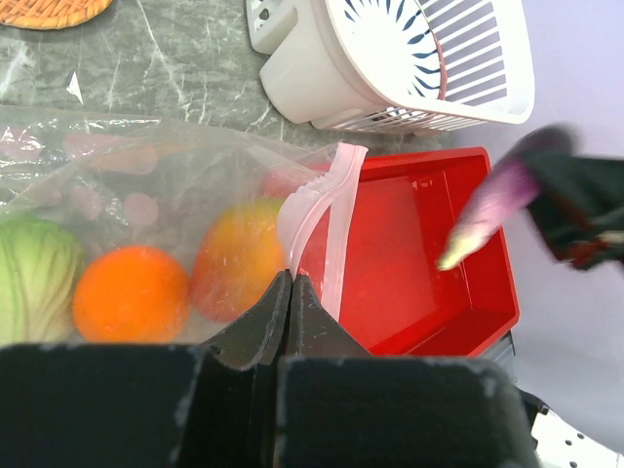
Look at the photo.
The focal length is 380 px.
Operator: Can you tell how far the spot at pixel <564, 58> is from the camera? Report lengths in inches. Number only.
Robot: 23.2
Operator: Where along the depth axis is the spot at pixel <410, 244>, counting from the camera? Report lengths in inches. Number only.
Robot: 22.9
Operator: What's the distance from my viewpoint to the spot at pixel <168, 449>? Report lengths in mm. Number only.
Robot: 30
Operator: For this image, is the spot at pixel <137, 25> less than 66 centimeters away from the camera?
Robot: Yep.
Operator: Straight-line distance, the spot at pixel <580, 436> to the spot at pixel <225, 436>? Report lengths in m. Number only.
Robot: 0.535
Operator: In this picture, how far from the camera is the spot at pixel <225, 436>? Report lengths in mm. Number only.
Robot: 48
